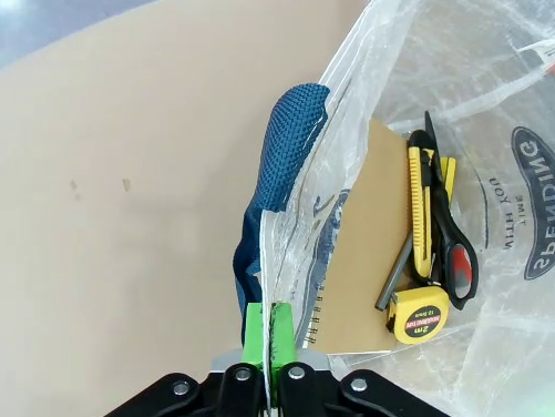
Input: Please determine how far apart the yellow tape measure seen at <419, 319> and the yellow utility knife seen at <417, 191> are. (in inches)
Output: Estimated: 4.8 in.
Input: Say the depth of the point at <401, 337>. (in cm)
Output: Its depth is about 35.4 cm.
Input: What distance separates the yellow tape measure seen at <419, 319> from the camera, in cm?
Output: About 35.5 cm.
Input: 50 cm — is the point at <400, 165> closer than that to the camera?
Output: yes
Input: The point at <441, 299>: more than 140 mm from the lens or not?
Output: yes
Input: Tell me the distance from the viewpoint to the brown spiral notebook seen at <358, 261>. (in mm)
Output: The brown spiral notebook seen at <358, 261> sits about 353 mm away.
